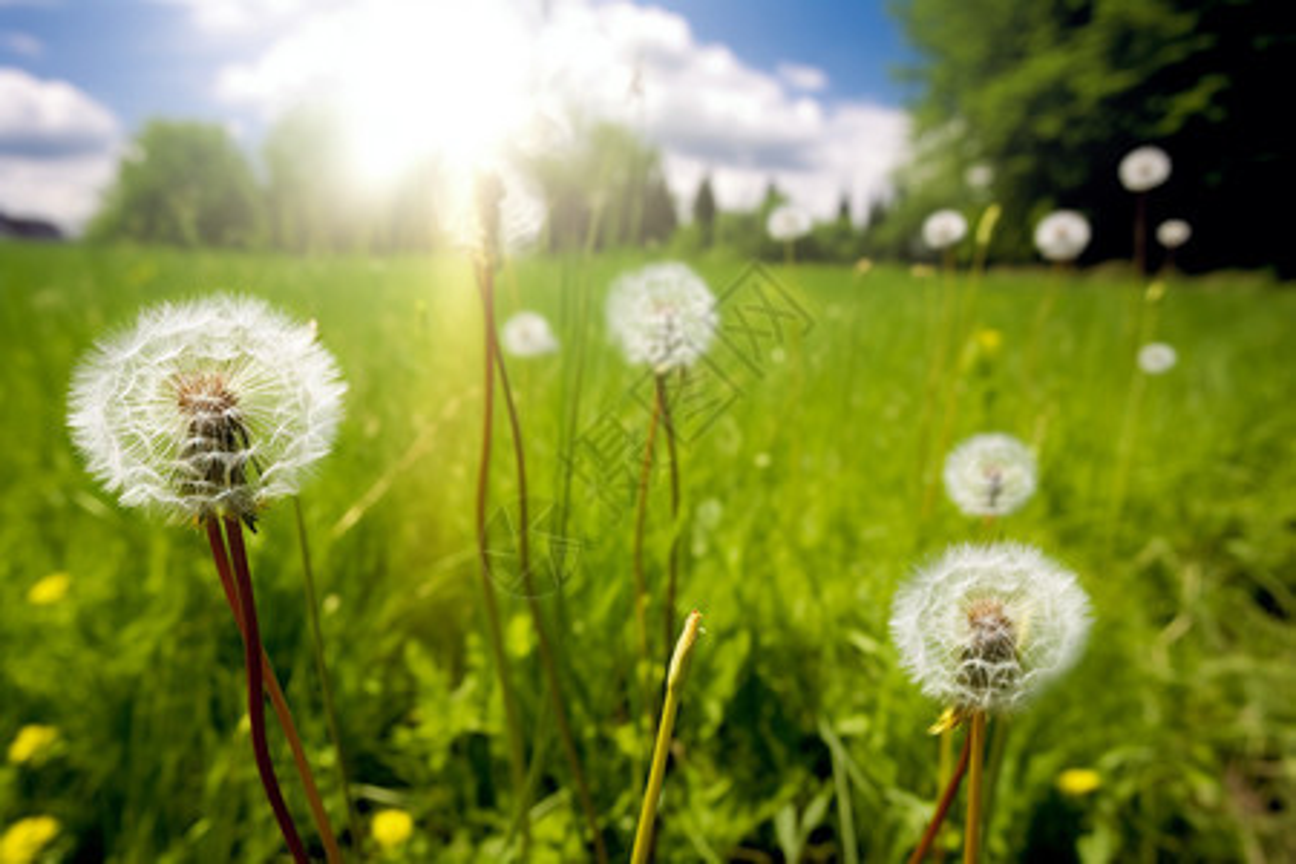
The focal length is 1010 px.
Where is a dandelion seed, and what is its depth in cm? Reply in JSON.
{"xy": [205, 407], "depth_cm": 16.8}
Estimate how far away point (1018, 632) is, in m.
0.188
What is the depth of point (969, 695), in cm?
18.3
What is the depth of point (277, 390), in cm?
18.0
